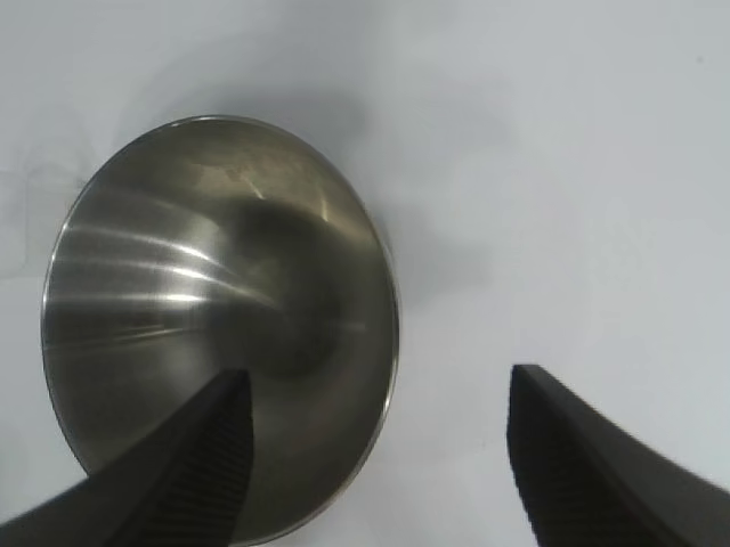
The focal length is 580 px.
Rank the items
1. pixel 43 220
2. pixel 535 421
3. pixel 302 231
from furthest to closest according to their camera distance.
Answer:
1. pixel 43 220
2. pixel 302 231
3. pixel 535 421

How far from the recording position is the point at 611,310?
30.8 cm

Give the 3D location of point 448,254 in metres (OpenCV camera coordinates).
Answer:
(0.046, -0.003, 0.336)

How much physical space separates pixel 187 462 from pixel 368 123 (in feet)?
0.98

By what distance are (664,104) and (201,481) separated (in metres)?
0.31

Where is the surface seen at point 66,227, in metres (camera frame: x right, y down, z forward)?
(-0.155, -0.017, 0.302)

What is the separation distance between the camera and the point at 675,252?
0.30 meters

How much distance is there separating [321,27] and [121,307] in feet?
0.69

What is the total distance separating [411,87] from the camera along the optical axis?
0.35 metres

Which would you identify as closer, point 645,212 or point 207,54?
point 645,212

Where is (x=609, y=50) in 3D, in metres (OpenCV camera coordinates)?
(0.132, -0.115, 0.324)

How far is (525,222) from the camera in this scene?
0.33 metres

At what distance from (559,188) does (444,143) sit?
0.232ft

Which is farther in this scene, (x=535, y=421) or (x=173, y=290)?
(x=173, y=290)

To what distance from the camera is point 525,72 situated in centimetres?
33.6

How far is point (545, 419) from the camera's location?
9.9 cm

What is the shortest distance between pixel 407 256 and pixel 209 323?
4.98 inches

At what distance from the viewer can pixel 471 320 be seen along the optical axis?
1.076 feet

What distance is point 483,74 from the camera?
34.3cm

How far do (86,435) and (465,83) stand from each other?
0.28m

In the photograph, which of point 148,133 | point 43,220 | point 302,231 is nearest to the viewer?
point 148,133

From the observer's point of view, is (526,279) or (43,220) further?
(43,220)

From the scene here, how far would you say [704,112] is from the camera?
307mm
